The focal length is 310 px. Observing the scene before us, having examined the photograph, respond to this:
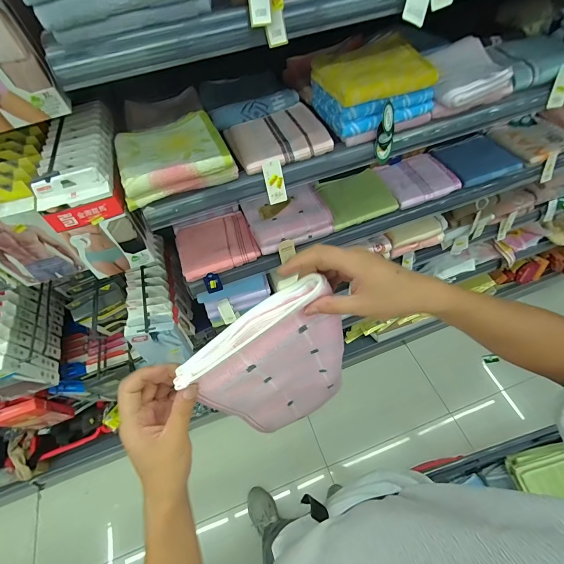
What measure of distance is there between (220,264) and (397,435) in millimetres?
1435

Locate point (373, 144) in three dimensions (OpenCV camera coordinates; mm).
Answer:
(183, -275, 621)

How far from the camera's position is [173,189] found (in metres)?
0.546

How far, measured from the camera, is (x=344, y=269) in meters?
0.297

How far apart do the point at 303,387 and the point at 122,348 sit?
786mm

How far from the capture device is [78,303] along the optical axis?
2.730ft

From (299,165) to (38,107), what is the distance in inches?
16.34

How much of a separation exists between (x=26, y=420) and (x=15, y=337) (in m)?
0.353

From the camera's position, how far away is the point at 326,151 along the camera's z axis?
1.979ft

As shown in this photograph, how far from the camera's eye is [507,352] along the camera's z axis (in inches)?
13.72

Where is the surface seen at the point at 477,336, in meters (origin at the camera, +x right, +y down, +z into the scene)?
(0.220, 0.062, 0.350)

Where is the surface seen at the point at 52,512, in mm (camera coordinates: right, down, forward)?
(-1077, 1083, 1466)

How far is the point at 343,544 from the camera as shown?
36.7 centimetres

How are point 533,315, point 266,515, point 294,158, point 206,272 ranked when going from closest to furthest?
point 533,315 → point 294,158 → point 206,272 → point 266,515

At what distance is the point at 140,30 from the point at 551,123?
1.178 meters

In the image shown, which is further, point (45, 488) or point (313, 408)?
point (45, 488)

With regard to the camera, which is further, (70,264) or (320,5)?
(70,264)

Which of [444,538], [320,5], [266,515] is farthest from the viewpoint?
[266,515]

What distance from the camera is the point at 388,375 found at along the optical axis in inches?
67.34

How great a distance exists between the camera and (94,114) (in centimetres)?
62.0

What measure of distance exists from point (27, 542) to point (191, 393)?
1809 millimetres

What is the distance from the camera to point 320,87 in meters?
0.621

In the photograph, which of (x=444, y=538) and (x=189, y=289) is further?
(x=189, y=289)
